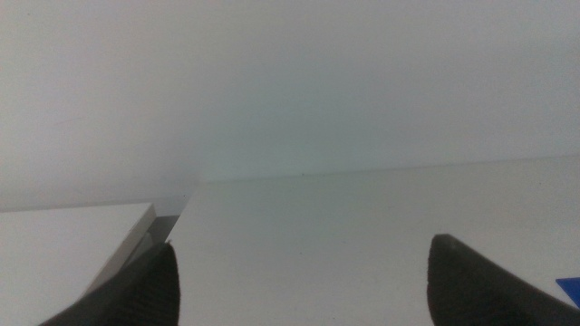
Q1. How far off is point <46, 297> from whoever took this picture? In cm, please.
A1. Depth: 44.4 cm.

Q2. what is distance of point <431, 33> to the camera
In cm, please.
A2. Roughly 57.9 cm from the viewpoint.

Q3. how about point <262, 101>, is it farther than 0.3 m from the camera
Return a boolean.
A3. true

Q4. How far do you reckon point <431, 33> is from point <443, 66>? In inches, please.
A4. About 2.0 in.

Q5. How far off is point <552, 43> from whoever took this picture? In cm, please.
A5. Approximately 57.6 cm.

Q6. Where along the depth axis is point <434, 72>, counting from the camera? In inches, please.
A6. 23.7 in from the camera.

